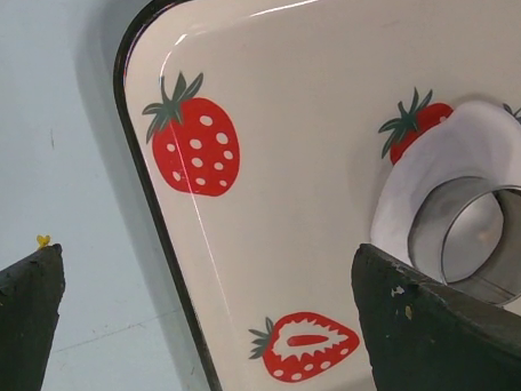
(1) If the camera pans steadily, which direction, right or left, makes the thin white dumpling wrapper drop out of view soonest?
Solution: left
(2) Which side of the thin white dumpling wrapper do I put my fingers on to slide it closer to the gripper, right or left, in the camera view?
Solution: right
